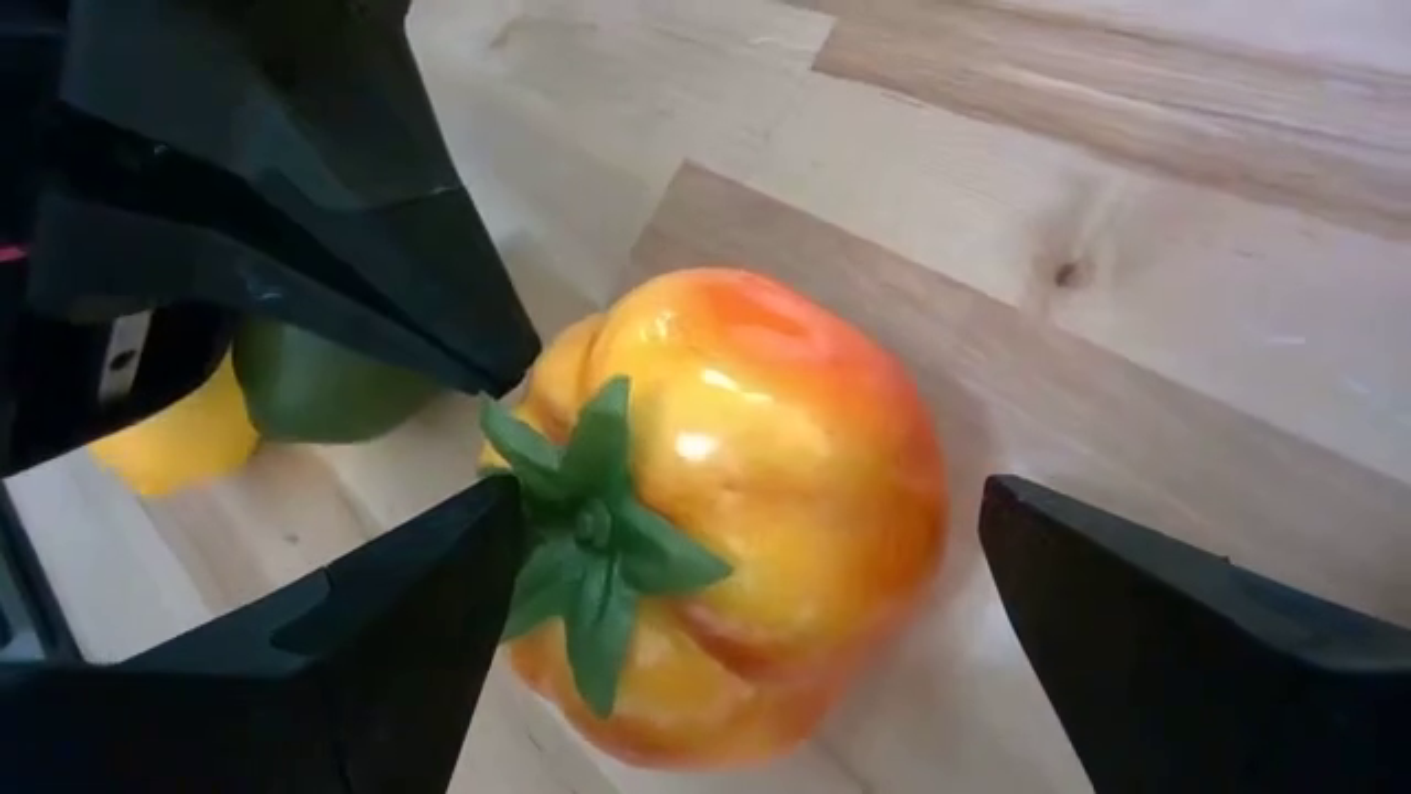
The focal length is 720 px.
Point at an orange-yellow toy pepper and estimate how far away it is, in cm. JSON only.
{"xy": [728, 466], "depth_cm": 9.8}
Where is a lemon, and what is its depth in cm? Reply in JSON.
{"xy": [188, 444], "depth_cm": 21.4}
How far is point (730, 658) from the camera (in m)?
0.101
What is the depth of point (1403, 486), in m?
0.105
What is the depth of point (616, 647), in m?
0.102
